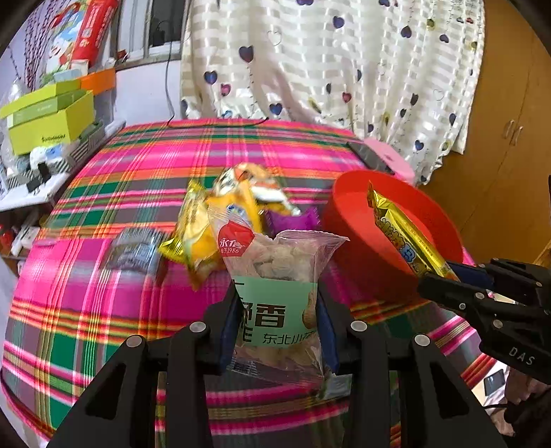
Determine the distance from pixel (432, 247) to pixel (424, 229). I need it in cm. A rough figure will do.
24

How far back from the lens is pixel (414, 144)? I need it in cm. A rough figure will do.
79

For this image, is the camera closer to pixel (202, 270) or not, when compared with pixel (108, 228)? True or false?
True.

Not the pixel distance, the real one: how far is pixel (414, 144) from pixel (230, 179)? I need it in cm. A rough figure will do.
91

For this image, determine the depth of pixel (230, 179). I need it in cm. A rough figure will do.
27

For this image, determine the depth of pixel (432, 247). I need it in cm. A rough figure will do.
13

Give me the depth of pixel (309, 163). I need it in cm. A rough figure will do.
43

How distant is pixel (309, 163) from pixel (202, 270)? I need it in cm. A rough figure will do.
32

